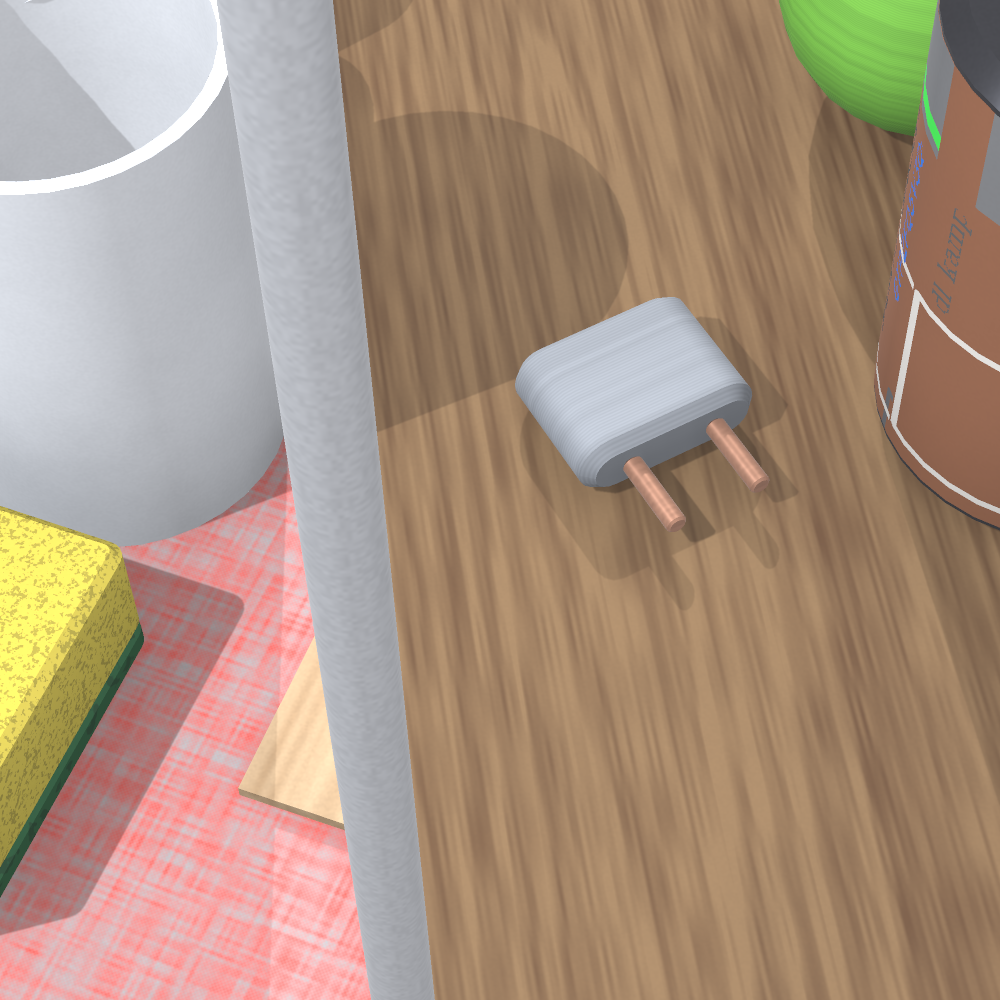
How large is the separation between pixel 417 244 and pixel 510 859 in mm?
148

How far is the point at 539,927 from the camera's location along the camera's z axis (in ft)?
1.372

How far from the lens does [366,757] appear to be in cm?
28.1

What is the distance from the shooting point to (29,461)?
1.499 ft

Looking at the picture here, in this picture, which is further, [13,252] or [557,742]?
[557,742]

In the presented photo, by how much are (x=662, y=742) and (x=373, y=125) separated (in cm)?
16.9

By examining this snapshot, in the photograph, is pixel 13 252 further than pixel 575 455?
No

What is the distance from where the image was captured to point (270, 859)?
1.431 feet

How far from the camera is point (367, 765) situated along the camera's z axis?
28.3 cm

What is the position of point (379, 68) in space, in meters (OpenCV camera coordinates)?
(-0.027, -0.098, 0.543)

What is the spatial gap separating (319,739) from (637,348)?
101mm

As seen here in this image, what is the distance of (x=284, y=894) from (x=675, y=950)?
72 millimetres

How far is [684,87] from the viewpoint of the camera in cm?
53.8

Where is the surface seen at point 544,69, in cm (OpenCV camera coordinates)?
(1.0, -9.8, 54.2)

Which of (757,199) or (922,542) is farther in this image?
(757,199)

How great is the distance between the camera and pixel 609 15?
1.811 ft

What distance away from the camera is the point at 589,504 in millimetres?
471

